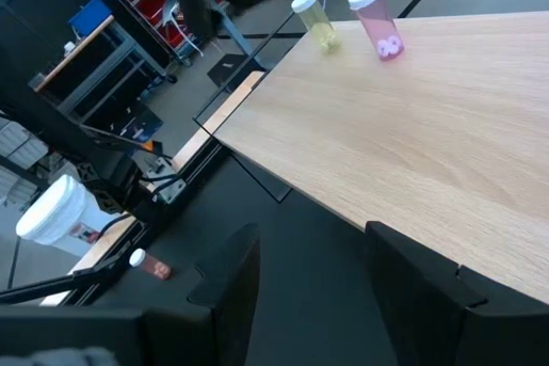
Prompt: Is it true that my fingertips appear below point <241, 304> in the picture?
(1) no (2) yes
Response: (1)

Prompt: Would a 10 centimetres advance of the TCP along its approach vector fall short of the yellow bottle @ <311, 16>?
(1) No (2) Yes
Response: (2)

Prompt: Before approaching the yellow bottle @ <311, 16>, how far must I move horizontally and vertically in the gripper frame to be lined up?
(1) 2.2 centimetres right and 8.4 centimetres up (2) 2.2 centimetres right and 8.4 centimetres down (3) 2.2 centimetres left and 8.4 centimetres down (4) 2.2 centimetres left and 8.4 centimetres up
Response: (1)

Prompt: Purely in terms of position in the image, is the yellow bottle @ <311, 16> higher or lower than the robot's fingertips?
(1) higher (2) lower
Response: (1)

